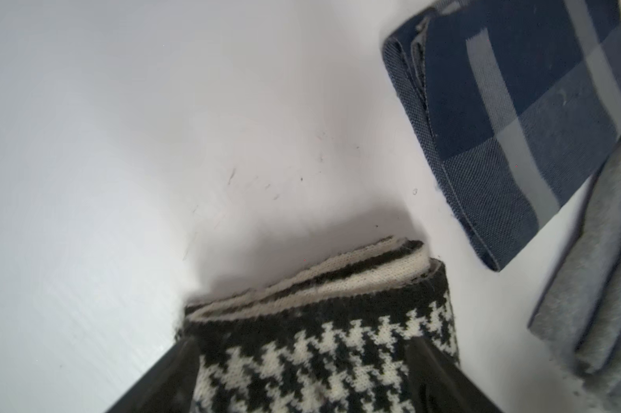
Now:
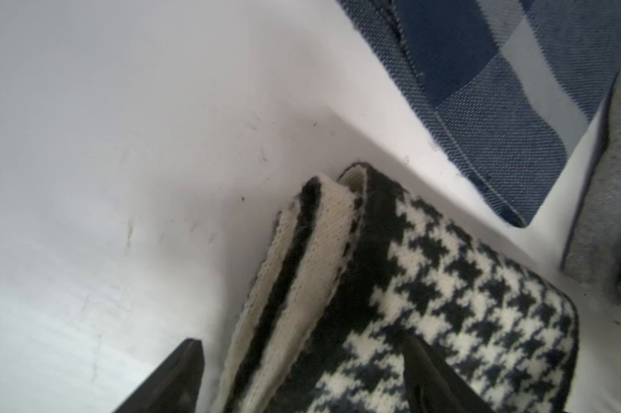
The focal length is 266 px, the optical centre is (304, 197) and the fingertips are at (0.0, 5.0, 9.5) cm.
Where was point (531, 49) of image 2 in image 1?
[519, 141]
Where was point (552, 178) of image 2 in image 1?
[524, 238]
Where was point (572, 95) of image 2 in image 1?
[548, 182]
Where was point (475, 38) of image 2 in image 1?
[478, 122]
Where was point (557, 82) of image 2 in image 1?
[537, 169]
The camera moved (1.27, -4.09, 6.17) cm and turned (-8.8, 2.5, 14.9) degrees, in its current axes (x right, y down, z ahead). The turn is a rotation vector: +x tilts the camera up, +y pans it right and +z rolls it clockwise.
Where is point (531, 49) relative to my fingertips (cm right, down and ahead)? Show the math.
In image 1: (519, 141)
Lens distortion: small
Corrected for the turn = (519, 141) rotated by (8.8, -2.5, -14.9) degrees = (486, 45)
Disparity in x = 486 − 531 = -45 px
Pixels from centre = 486 − 304 = 182 px
Depth = (focal length × move right − pixels from centre × move ahead) / disparity = (266 × 1.27 − 182 × 6.17) / (-45) = (337.82 − 1122.94) / (-45) = -785.12 / (-45) = 17.4 cm
Right of the camera ≈ 14.9 cm
Down from the camera ≈ -9.1 cm
Offset = (right, down, depth) − fingertips = (14.9, -9.1, 17.4) − (0.0, 5.0, 9.5) = (14.9, -14.1, 7.9) cm
Between the fingers? no
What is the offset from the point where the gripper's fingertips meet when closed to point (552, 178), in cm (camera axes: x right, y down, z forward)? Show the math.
In image 1: (524, 238)
Lens distortion: small
Corrected for the turn = (524, 238) rotated by (8.8, -2.5, -14.9) degrees = (504, 142)
Disparity in x = 504 − 552 = -48 px
Pixels from centre = 504 − 304 = 200 px
Depth = (focal length × move right − pixels from centre × move ahead) / disparity = (266 × 1.27 − 200 × 6.17) / (-48) = (337.82 − 1234) / (-48) = -896.18 / (-48) = 18.7 cm
Right of the camera = (x − centre x) × depth / focal length = (552 − 304) × 18.7 / 266 = 17.4 cm
Down from the camera = (y − centre y) × depth / focal length = (178 − 197) × 18.7 / 266 = -1.3 cm
Offset = (right, down, depth) − fingertips = (17.4, -1.3, 18.7) − (0.0, 5.0, 9.5) = (17.4, -6.3, 9.2) cm
Between the fingers? no
